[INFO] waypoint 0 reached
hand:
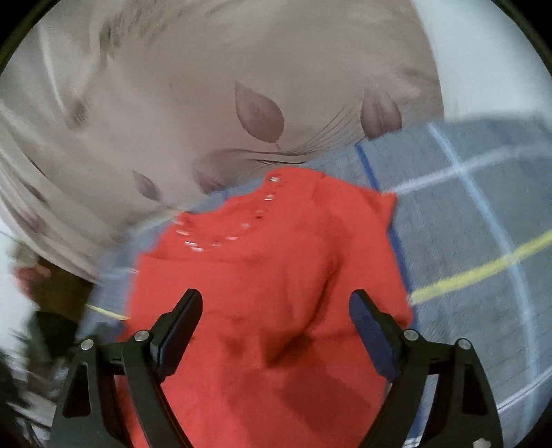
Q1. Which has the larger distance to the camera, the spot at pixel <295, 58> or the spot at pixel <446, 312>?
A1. The spot at pixel <295, 58>.

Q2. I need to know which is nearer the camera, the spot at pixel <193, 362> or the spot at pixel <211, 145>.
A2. The spot at pixel <193, 362>.

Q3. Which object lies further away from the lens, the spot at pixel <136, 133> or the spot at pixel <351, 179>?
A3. The spot at pixel <136, 133>.

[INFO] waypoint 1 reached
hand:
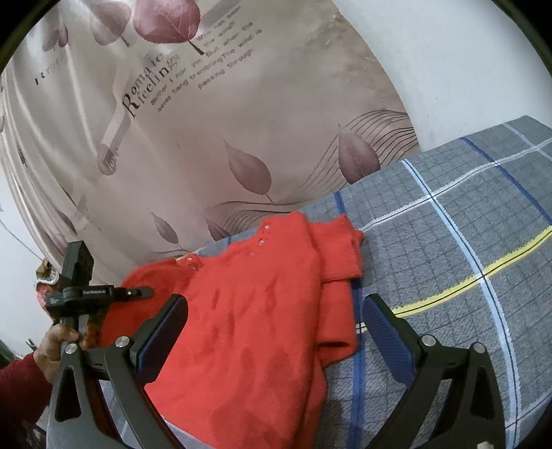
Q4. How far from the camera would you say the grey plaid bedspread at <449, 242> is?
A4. 13.6 cm.

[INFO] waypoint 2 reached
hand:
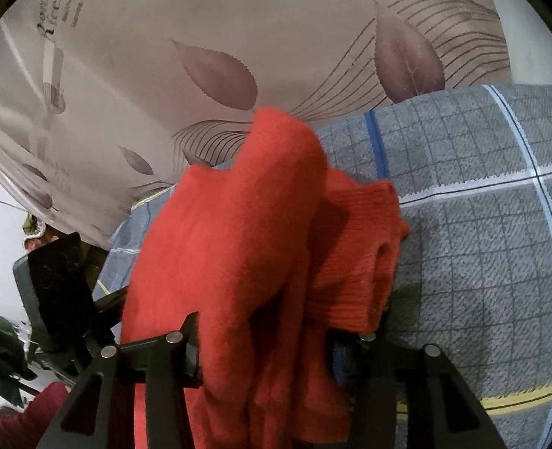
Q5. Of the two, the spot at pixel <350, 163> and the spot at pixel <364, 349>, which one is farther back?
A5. The spot at pixel <350, 163>.

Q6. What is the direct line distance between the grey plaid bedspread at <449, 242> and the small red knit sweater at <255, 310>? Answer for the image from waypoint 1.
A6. 18.5 cm.

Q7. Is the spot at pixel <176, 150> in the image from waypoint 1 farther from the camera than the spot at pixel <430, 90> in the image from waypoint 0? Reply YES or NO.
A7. YES.

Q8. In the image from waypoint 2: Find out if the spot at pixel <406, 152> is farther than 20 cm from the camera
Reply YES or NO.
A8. NO.

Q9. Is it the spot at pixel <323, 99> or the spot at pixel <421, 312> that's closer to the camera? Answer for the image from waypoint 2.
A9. The spot at pixel <421, 312>.

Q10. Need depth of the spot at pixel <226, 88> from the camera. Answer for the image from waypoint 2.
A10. 17.6 cm.

